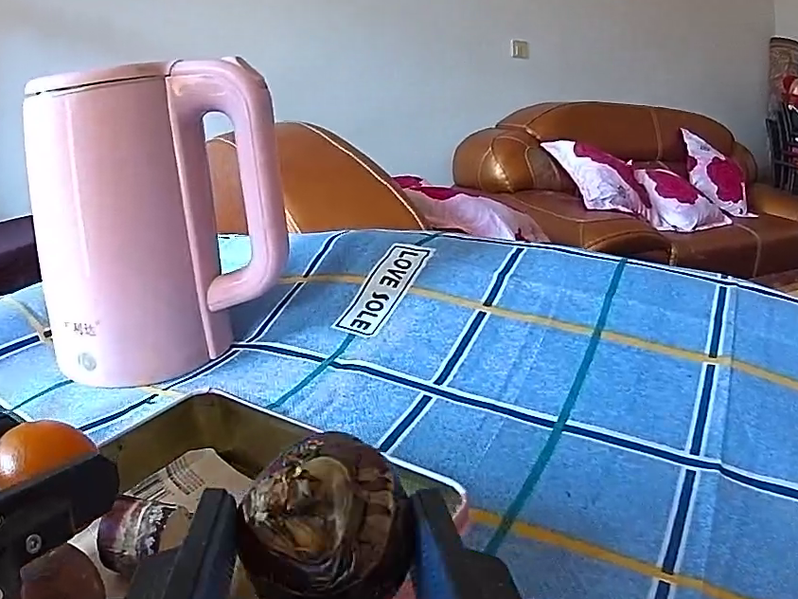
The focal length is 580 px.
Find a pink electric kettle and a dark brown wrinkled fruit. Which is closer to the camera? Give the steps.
Pink electric kettle: pixel (122, 204), depth ≈ 34.5 cm
Dark brown wrinkled fruit: pixel (328, 529), depth ≈ 10.3 cm
Depths: 10.3 < 34.5
Answer: dark brown wrinkled fruit
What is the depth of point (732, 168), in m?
2.343
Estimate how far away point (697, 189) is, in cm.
211.6
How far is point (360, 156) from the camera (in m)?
1.225
